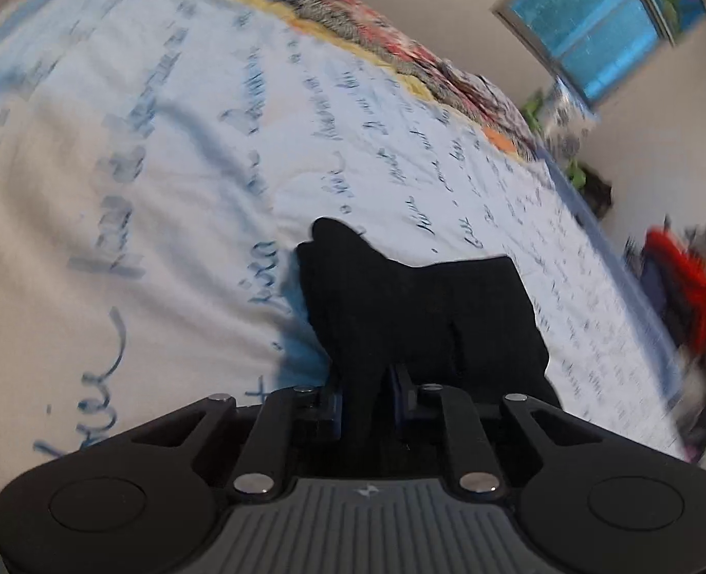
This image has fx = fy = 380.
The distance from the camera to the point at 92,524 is 4.2 cm.
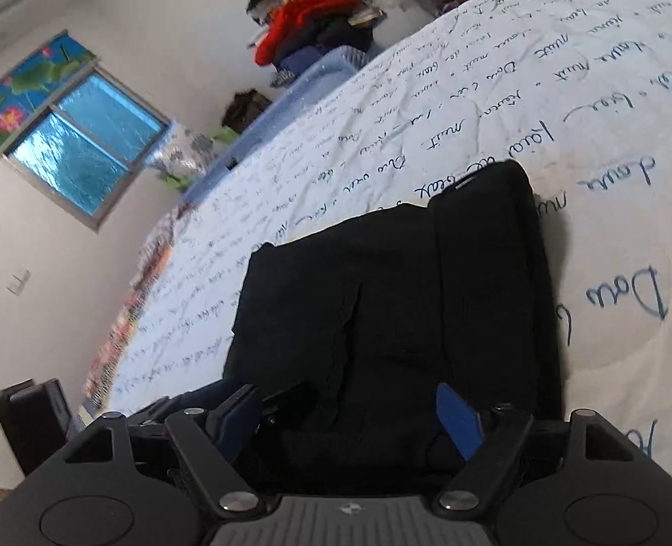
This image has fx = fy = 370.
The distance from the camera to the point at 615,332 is 11.4 cm.
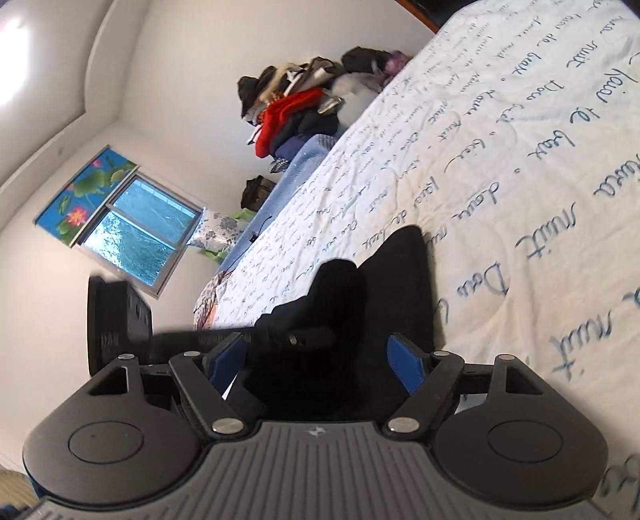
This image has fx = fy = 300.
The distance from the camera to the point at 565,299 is 10.5 cm.
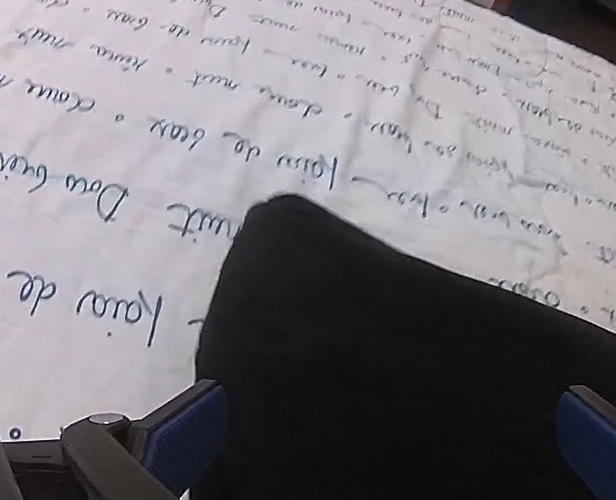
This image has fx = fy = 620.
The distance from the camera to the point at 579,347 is 27.3 cm.
